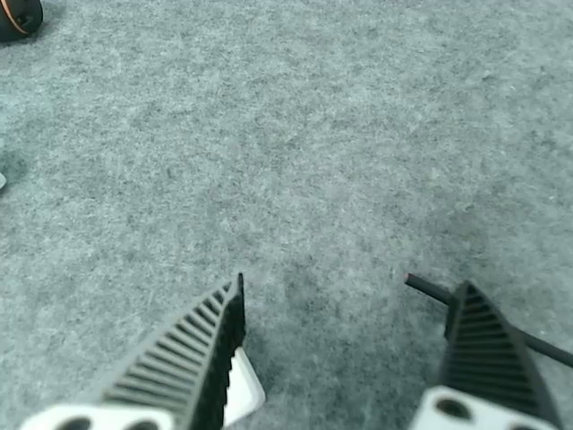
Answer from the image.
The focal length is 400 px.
Point <460, 249> and point <417, 38>: which one is nearer to the camera? Answer in JSON.
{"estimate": "point <460, 249>"}
Of point <490, 48> and point <381, 276>, which lies nearer to the camera? Answer in JSON.
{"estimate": "point <381, 276>"}
depth of point <457, 114>
Report lengths in millimetres. Answer in JSON.
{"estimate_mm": 209}
Point <87, 350> further away than point <172, 51>? Answer in JSON.
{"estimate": false}
